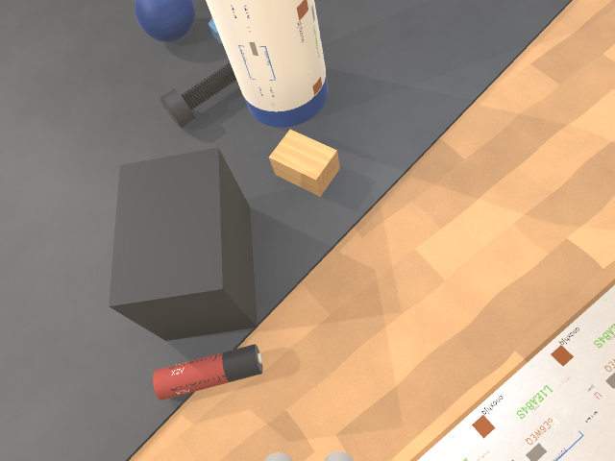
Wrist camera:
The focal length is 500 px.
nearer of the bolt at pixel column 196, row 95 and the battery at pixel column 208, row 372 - the battery
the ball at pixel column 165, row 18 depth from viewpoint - 325 mm
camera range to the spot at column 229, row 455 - 232 mm
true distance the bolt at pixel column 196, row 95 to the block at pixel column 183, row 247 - 133 mm
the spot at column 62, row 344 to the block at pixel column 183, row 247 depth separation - 53 mm
